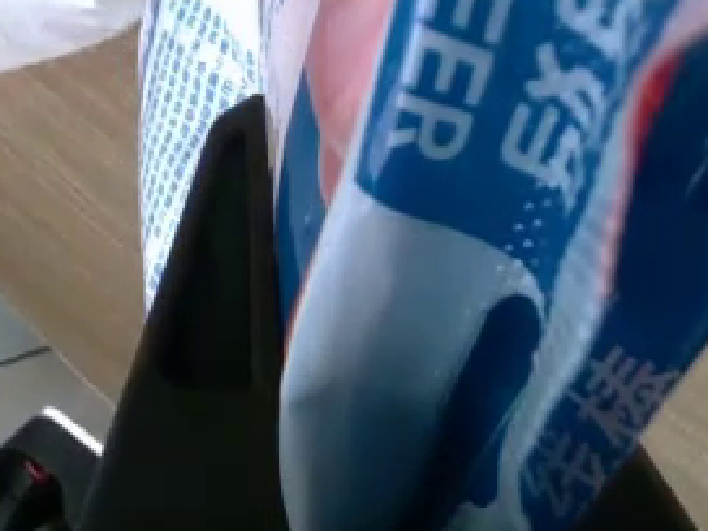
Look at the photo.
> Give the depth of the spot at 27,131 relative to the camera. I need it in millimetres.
It's roughly 357 mm from the lens.
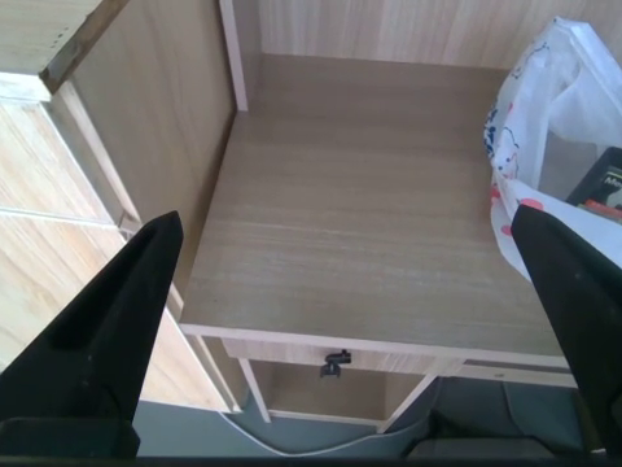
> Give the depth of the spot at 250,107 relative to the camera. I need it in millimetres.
It's roughly 603 mm from the lens.
